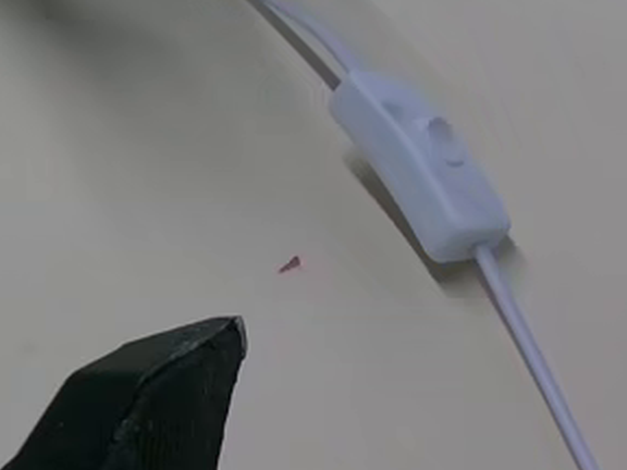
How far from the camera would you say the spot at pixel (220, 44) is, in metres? approx. 0.281m
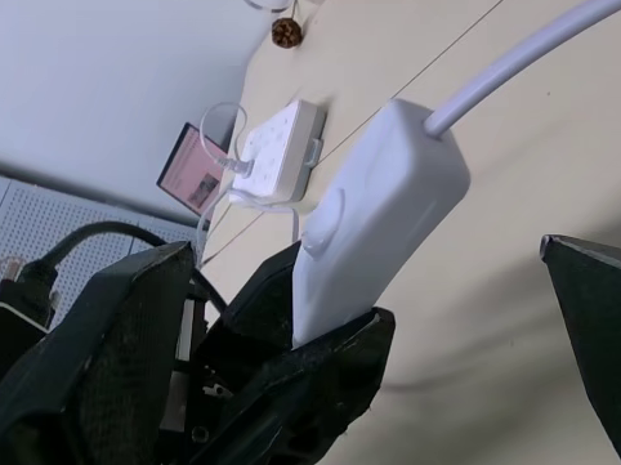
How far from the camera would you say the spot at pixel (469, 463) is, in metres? approx. 0.183m
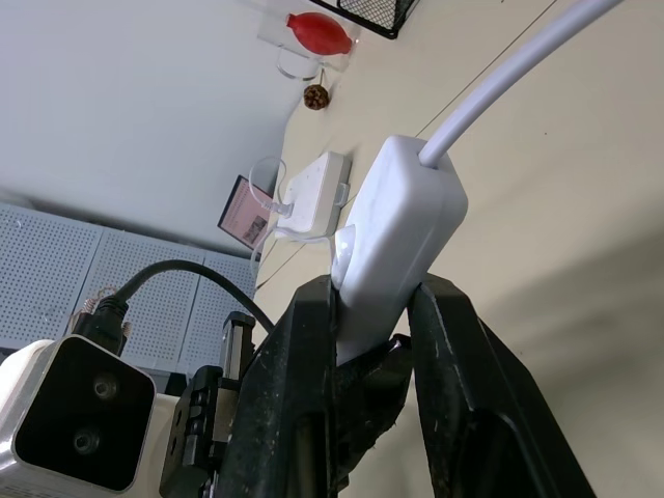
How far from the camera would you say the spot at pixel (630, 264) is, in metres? approx. 0.135m
